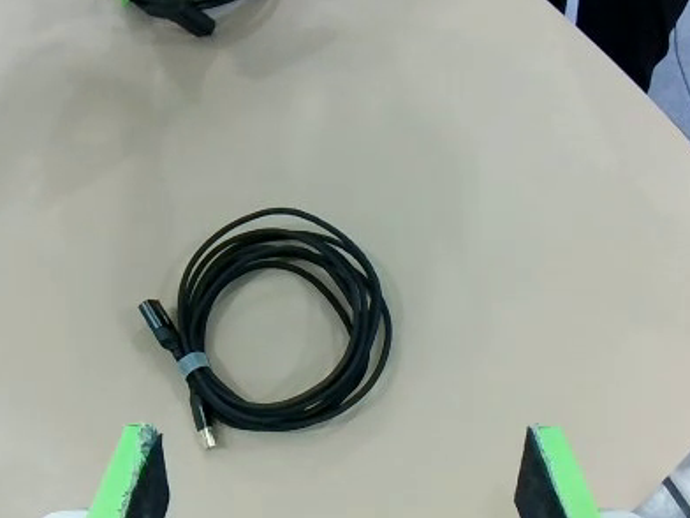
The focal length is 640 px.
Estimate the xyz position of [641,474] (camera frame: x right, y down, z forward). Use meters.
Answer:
(0.195, 0.138, 0.368)

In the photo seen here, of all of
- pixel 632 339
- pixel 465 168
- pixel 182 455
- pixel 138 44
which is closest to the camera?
pixel 182 455

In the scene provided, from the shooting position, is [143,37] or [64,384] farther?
[143,37]

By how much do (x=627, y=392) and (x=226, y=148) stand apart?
12.93 inches

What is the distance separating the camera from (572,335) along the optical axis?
40.4 cm

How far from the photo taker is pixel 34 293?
412mm

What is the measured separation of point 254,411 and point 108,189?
7.91 inches

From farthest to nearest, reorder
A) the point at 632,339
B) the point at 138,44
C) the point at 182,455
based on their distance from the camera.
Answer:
the point at 138,44, the point at 632,339, the point at 182,455

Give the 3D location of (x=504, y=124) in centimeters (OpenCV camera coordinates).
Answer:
(12.1, -10.2, 46.5)

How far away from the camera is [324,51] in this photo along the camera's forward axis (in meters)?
0.489

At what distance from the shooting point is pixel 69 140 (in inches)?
18.10

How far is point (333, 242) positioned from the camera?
411mm

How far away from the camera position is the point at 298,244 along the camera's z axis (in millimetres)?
420

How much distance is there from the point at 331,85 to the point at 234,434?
0.266m

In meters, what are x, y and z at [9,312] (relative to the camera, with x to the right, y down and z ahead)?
(-0.237, 0.036, 0.406)

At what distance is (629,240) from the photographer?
16.91 inches

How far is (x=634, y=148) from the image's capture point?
459 millimetres

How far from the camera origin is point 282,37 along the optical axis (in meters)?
0.495

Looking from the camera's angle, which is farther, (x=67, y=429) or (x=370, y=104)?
(x=370, y=104)

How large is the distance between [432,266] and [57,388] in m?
0.263

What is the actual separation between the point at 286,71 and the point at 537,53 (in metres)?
0.206

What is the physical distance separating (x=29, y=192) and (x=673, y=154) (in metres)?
0.503

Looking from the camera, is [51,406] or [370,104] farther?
[370,104]
